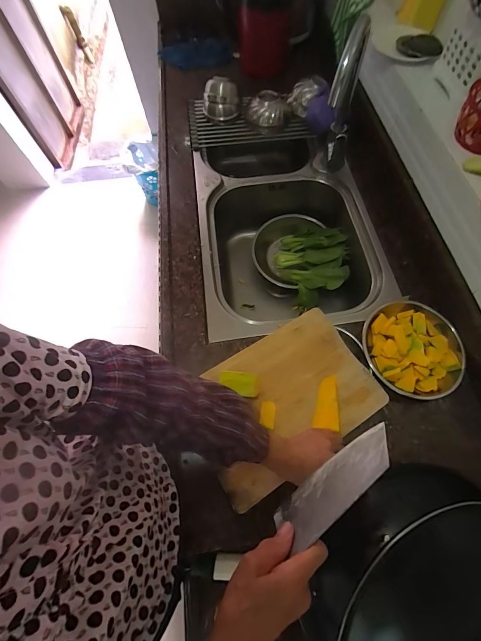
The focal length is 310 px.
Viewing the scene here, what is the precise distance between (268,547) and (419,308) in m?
0.483

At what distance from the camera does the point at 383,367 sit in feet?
1.854

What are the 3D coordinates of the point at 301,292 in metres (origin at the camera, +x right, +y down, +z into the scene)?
(0.168, -0.081, 0.809)

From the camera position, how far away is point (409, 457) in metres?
0.516

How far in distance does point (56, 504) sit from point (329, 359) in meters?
0.452

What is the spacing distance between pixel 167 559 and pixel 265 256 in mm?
729

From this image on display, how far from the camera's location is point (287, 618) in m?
0.296

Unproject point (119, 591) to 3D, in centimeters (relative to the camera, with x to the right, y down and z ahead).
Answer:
(-10.2, 22.9, 29.3)

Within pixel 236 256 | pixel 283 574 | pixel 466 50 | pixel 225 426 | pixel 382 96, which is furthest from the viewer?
pixel 236 256

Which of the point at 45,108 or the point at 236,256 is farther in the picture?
the point at 45,108

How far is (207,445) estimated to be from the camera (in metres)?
0.411

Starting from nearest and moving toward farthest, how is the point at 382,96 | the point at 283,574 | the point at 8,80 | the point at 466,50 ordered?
the point at 283,574 < the point at 466,50 < the point at 382,96 < the point at 8,80

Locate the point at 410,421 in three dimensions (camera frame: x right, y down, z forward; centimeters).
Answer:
(30.5, 17.7, 54.3)

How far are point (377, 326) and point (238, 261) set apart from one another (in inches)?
18.15

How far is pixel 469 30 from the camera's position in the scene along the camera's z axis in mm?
481

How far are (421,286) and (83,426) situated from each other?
2.066 feet

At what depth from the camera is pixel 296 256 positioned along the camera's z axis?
0.855m

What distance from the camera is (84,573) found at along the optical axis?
0.965ft

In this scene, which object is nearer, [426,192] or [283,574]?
[283,574]

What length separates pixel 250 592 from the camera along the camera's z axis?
0.968 ft

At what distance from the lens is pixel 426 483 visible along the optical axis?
45.9 centimetres

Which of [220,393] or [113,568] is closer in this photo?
[113,568]

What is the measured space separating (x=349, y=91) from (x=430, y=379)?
59.2cm
